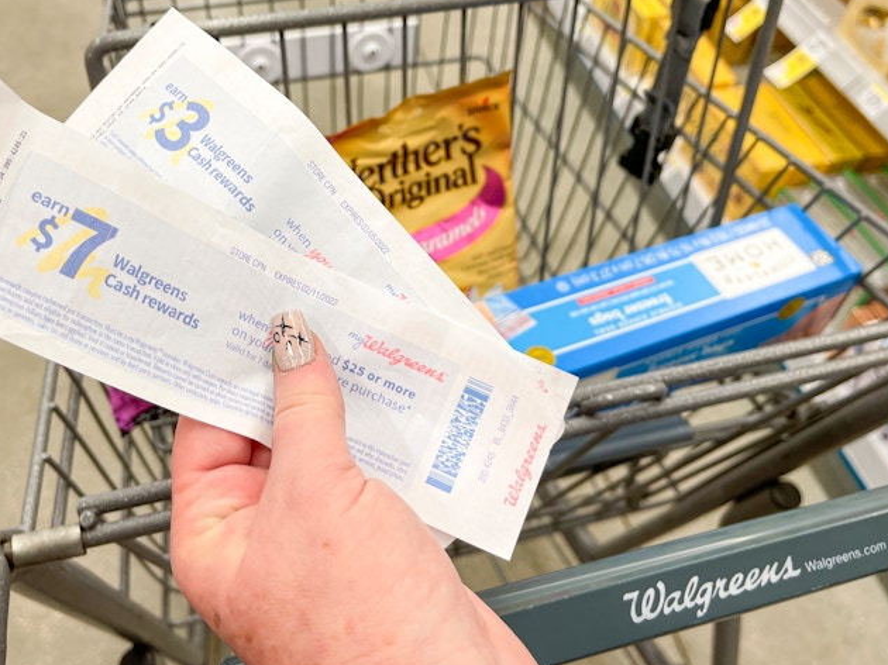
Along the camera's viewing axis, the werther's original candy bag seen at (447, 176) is 54.3 cm out.
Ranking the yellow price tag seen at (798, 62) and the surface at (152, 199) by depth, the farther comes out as the yellow price tag seen at (798, 62).
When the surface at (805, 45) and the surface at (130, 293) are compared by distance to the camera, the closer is the surface at (130, 293).
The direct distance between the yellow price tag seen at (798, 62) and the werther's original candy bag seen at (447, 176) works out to 49.2 cm.
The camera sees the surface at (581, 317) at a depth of 51.2 cm.
